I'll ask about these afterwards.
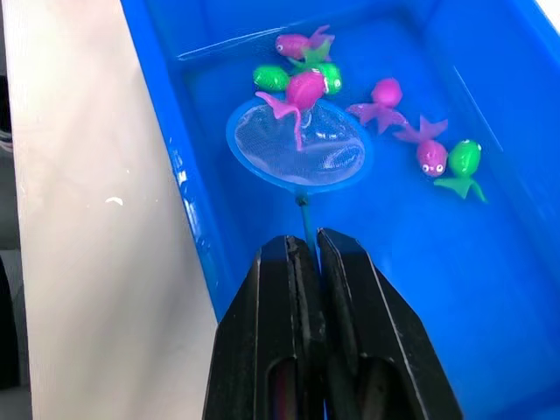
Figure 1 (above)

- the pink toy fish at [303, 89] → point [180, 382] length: 7.1 inches
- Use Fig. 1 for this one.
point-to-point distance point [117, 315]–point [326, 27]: 9.3 inches
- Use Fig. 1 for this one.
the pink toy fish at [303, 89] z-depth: 7.7 inches
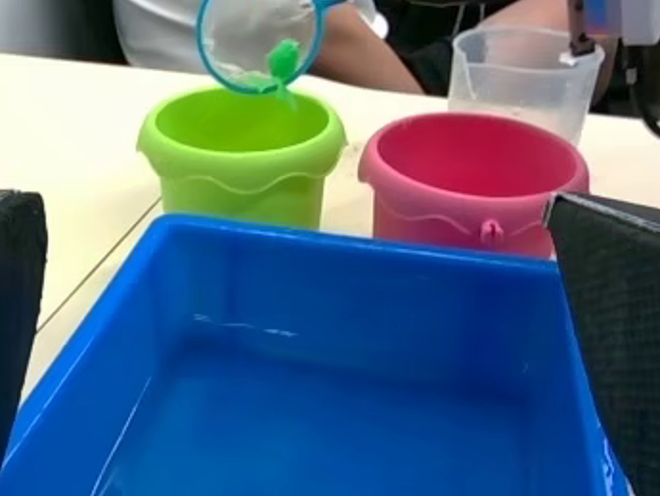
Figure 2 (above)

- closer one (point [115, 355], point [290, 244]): point [115, 355]
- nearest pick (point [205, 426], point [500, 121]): point [205, 426]
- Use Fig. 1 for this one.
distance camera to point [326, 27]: 9.4 inches
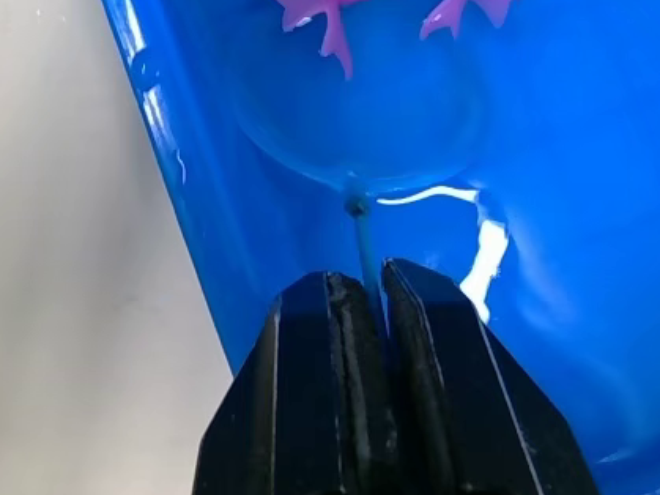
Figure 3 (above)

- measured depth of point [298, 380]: 2.6 inches
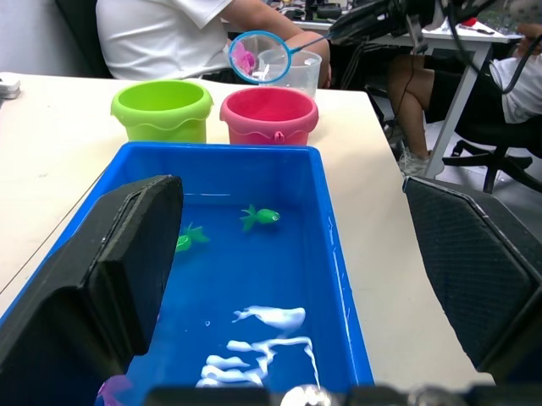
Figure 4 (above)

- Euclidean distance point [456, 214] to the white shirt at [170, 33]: 37.5 inches
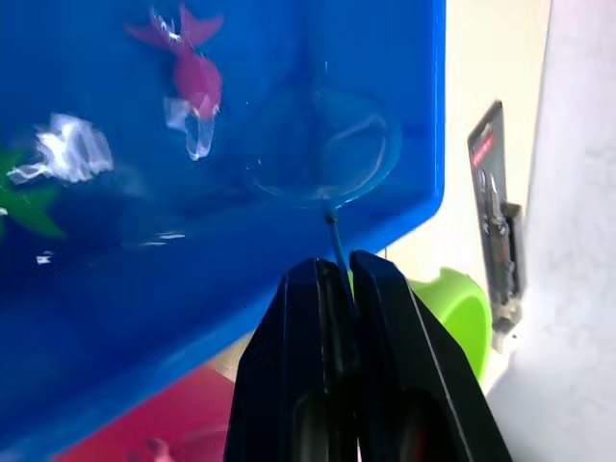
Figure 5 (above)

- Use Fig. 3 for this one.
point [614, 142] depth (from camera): 6.6 inches
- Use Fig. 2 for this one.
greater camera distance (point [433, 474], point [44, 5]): point [44, 5]
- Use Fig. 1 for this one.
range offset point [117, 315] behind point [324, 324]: 5.6 inches
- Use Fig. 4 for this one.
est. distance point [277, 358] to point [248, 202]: 6.4 inches
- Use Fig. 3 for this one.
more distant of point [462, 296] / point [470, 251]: point [470, 251]
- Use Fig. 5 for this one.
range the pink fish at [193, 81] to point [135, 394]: 5.0 inches
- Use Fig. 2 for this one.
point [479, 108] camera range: 17.2 inches
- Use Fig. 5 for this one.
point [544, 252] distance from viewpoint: 24.2 inches
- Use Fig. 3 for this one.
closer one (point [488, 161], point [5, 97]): point [488, 161]
